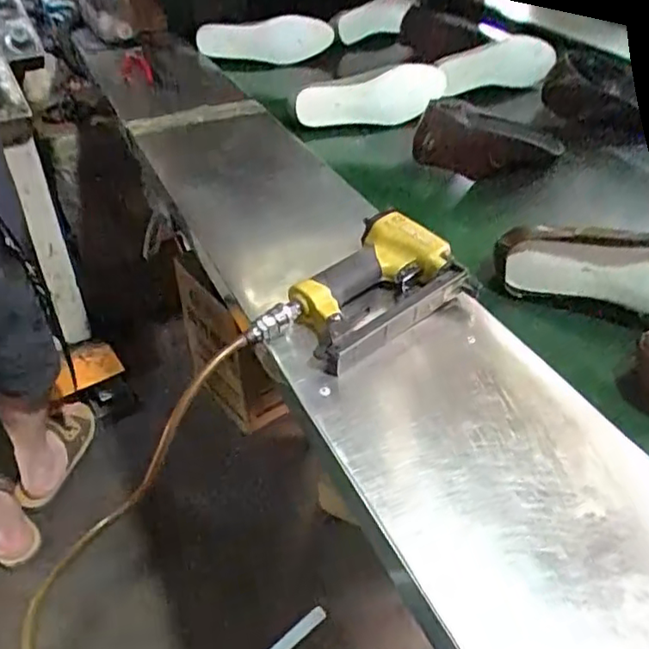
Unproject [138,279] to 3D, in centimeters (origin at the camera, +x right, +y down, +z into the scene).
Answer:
(-45.1, -10.9, 147.8)

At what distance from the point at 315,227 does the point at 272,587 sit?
744 millimetres

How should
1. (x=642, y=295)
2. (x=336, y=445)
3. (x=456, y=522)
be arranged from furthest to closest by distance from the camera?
(x=642, y=295)
(x=336, y=445)
(x=456, y=522)

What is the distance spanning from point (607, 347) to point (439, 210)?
370 mm

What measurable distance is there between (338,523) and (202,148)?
2.533 ft

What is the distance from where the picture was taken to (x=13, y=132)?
120.6 cm

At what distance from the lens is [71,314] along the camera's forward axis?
1.491m

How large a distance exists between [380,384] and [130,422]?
106.1cm

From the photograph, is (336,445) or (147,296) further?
(147,296)

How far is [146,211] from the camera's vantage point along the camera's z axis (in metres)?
1.314

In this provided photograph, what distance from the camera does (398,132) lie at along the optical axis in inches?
44.16

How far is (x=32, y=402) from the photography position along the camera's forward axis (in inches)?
41.10

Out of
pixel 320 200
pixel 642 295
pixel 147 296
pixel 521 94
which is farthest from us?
pixel 147 296

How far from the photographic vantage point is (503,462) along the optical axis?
18.77 inches

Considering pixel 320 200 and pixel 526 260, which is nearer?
pixel 526 260

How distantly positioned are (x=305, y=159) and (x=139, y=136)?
0.346 metres

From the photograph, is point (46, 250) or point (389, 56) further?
point (389, 56)

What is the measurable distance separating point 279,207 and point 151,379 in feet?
2.113

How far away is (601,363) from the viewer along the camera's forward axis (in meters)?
0.635

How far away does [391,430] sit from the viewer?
502mm

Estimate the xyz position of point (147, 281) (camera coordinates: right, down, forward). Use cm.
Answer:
(-42.8, -10.5, 147.7)

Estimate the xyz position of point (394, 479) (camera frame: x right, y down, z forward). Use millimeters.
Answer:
(54, 119, 468)

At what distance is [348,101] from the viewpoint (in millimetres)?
1077
